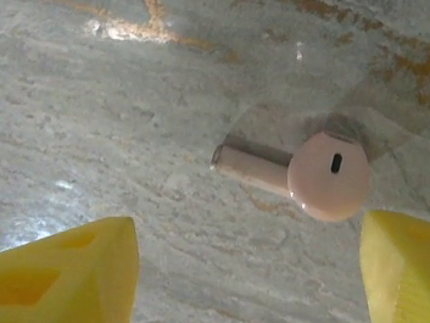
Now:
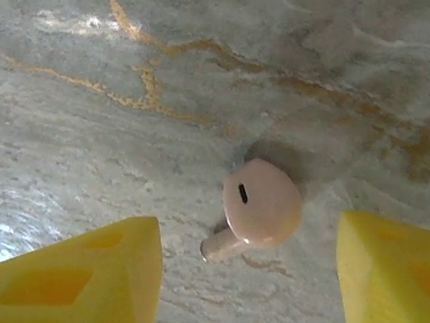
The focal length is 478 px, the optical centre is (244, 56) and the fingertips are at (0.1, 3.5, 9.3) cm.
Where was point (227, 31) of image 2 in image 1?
out of view
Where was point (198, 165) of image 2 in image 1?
[202, 95]
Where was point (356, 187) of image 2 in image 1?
[363, 115]
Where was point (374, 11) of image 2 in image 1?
out of view
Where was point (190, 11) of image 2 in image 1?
out of view
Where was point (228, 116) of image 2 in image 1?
[229, 39]
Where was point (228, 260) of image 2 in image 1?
[237, 202]
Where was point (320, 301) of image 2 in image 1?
[332, 249]
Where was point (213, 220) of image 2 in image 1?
[219, 156]
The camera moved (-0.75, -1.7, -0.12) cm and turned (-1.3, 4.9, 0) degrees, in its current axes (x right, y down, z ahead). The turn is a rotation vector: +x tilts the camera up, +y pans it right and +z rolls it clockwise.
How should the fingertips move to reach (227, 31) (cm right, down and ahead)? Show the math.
In image 1: out of view, so can't triangulate
Depth by eye ≈ 8.3 cm
Right of the camera = (x − centre x) × depth / focal length = (227 − 244) × 8.3 / 478 = -0.3 cm
Down from the camera = (y − centre y) × depth / focal length = (31 − 56) × 8.3 / 478 = -0.4 cm
Offset = (right, down, depth) − fingertips = (-0.3, -0.4, 8.3) − (0.1, 3.5, 9.3) = (-0.4, -3.9, -1.0) cm
Would the fingertips close on that exact spot? no
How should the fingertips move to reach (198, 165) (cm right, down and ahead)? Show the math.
In image 1: (202, 95)
Lens distortion: small
Corrected for the turn = (202, 95) rotated by (1.3, -4.9, 0) degrees = (160, 84)
Disparity in y = 84 − 165 = -81 px
Pixels from centre = 84 − 56 = 28 px
Depth = (focal length × move down − pixels from centre × move ahead) / disparity = (478 × (-1.7) − 28 × (-0.12)) / (-81) = (-812.6 − (-3.36)) / (-81) = -809.24 / (-81) = 10.0 cm
Right of the camera = (x − centre x) × depth / focal length = (198 − 244) × 10.0 / 478 = -1.0 cm
Down from the camera = (y − centre y) × depth / focal length = (165 − 56) × 10.0 / 478 = 2.3 cm
Offset = (right, down, depth) − fingertips = (-1.0, 2.3, 10.0) − (0.1, 3.5, 9.3) = (-1.1, -1.2, 0.7) cm
Would the fingertips close on that exact spot? maybe
